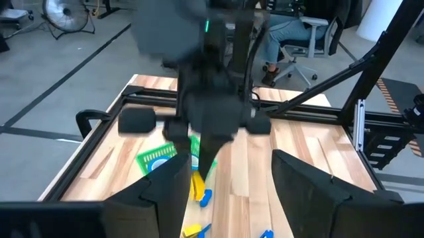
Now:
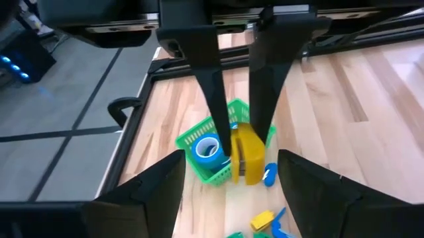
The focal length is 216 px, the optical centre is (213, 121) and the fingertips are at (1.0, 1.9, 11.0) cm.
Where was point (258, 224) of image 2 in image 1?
[188, 233]
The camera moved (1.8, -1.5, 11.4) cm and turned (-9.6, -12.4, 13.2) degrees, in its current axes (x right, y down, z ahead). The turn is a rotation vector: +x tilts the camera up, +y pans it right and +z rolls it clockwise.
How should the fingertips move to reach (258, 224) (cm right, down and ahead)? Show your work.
In image 1: (188, 233)
Lens distortion: small
With the camera's turn undone = (188, 233) rotated by (9.6, 12.4, -13.2) degrees = (256, 189)
Shift in y = 189 − 224 = -35 px
Pixels from centre = 189 − 121 = 68 px
Depth = (focal length × move down − pixels from centre × move ahead) / shift = (216 × (-1.5) − 68 × 11.4) / (-35) = (-324 − 775.2) / (-35) = -1099.2 / (-35) = 31.4 cm
Right of the camera ≈ 6.6 cm
Down from the camera ≈ 15.2 cm
From the fingertips = (right, down, depth) − fingertips = (6.6, 15.2, 31.4) − (1.0, 1.9, 11.0) = (5.6, 13.3, 20.4) cm
Is that point where the fingertips would close? no
